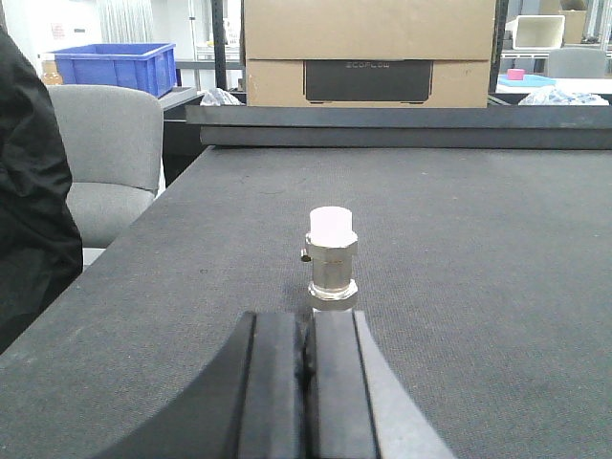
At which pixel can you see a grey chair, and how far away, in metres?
(109, 152), 1.264 metres

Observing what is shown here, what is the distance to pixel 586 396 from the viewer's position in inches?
11.93

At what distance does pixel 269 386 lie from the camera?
3.11 inches

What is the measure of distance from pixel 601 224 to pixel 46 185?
735 millimetres

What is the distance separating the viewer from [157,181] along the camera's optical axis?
1335mm

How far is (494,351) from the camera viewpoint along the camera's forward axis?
34.5 cm

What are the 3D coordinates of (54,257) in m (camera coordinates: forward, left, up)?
(0.731, 0.371, -0.076)

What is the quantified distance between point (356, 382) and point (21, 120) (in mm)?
702

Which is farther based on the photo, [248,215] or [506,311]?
[248,215]

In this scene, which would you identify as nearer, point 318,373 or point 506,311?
point 318,373

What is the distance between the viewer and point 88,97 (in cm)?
124.3

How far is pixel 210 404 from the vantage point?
2.97 inches

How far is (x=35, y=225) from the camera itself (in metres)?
0.692

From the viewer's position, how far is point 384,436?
2.73 inches

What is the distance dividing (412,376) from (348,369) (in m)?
0.260

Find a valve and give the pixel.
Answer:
[332,259]

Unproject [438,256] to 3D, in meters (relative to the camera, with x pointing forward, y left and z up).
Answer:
(0.483, -0.146, -0.049)

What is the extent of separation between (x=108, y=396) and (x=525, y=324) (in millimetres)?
311

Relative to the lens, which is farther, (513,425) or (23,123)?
(23,123)
